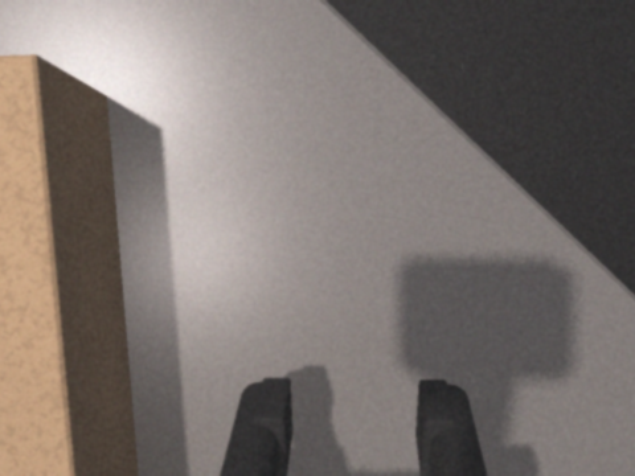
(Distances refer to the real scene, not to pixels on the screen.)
The distance of the spot at [521, 352] from the spot at [447, 0] is about 781 mm.
The distance separating the spot at [561, 81] and the spot at [592, 165] is roughly 133 mm.
Measured from the camera, the spot at [592, 165] is 911 mm away.
Of the spot at [561, 81] and the spot at [500, 291], the one sitting further away is the spot at [561, 81].
